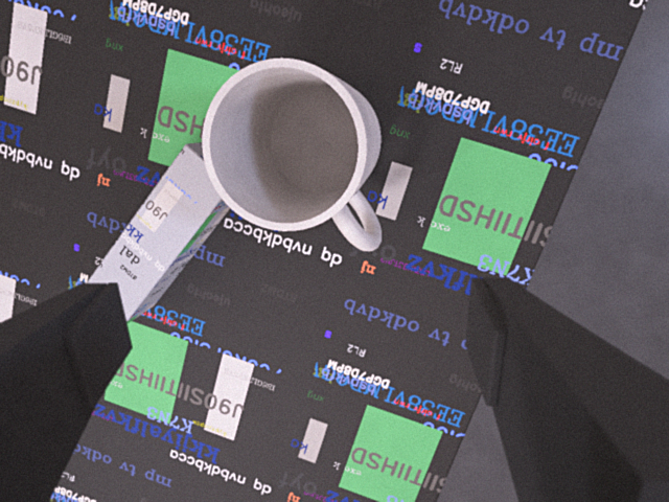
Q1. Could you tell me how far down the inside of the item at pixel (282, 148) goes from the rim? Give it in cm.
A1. 10.2

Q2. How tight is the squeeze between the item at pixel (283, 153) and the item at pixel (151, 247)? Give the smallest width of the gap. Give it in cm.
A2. 1.5

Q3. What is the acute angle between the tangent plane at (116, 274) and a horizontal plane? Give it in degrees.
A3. 0

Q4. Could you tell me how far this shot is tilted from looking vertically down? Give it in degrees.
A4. 17

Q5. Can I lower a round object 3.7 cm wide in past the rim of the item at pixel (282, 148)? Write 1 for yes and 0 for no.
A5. 1

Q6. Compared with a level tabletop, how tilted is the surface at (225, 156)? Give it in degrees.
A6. 90

